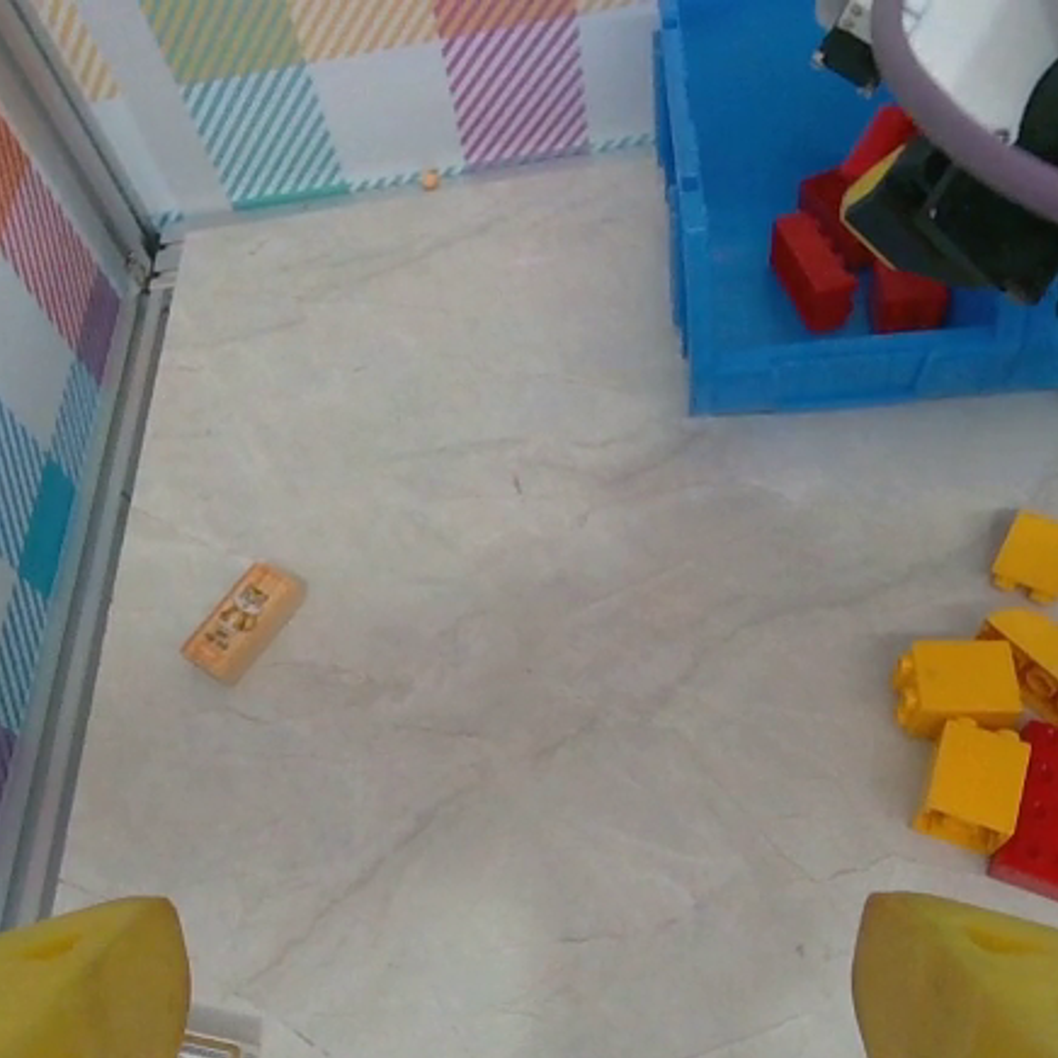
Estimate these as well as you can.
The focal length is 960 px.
Question: In a left-to-right mirrored copy of this picture, which half holds the small labelled box at (263,600): right or left?
Answer: right

Question: Moving the blue tray at (748,120) the greatest distance sideways to touch a side border, which border, left or right, would it touch?
Answer: left

